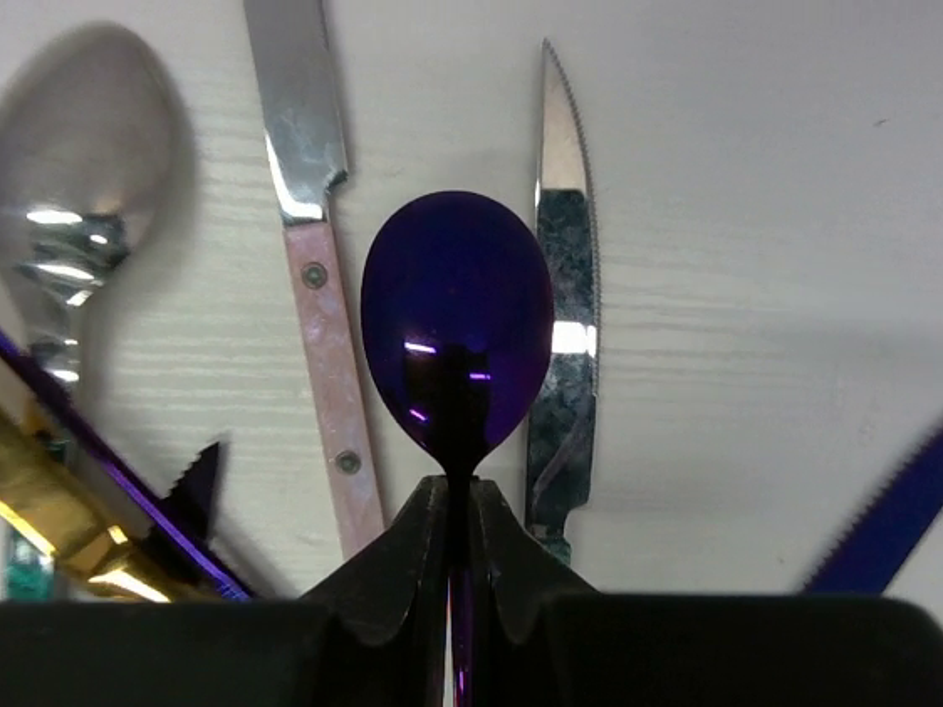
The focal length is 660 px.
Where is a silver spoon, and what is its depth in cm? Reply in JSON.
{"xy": [81, 141], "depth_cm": 14.4}
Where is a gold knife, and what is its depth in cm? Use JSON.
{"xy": [32, 491], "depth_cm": 15.4}
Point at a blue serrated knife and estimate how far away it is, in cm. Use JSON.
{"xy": [868, 558], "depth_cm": 17.7}
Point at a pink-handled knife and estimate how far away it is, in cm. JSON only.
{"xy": [289, 42], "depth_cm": 14.9}
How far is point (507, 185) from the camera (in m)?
0.158
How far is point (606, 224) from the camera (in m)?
0.161
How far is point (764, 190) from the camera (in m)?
0.160
